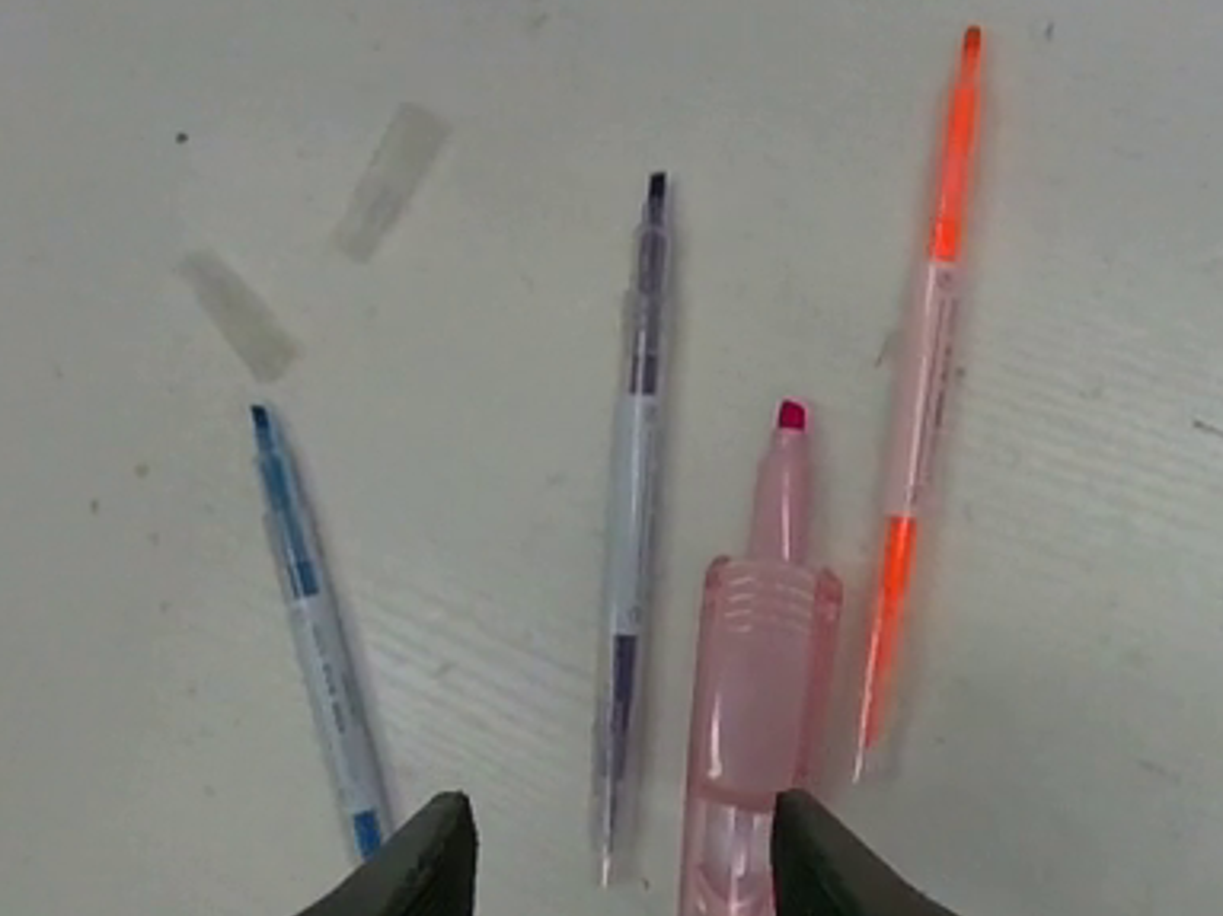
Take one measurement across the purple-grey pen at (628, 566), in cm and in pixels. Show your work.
Actual span ~ 14.5 cm
Endpoints: (609, 882), (652, 175)
Apparent span = sqrt((652 - 609)**2 + (882 - 175)**2) = 708 px
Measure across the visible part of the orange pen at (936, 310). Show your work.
Actual span ~ 14.3 cm
Endpoints: (858, 777), (981, 41)
Apparent span = sqrt((981 - 858)**2 + (777 - 41)**2) = 746 px
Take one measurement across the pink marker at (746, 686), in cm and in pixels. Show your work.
Actual span ~ 2.6 cm
Endpoints: (696, 680), (826, 697)
Apparent span = sqrt((826 - 696)**2 + (697 - 680)**2) = 131 px
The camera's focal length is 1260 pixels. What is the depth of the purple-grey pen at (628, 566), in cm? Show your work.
Distance from the camera = focal length * actual span / apparent span = 1260 * 14.5 / 708 = 25.8 cm
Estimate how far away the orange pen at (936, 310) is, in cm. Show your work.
Distance from the camera = focal length * actual span / apparent span = 1260 * 14.3 / 746 = 24.2 cm
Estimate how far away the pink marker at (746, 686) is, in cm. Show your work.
Distance from the camera = focal length * actual span / apparent span = 1260 * 2.6 / 131 = 25.0 cm
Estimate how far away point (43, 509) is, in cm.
29.7
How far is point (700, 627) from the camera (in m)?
0.251
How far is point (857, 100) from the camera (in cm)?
24.4
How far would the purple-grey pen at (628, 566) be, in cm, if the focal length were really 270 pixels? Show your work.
Distance from the camera = focal length * actual span / apparent span = 270 * 14.5 / 708 = 5.5 cm
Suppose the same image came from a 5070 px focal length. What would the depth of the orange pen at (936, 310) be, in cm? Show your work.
Distance from the camera = focal length * actual span / apparent span = 5070 * 14.3 / 746 = 97.2 cm
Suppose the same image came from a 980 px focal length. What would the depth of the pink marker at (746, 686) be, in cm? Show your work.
Distance from the camera = focal length * actual span / apparent span = 980 * 2.6 / 131 = 19.5 cm
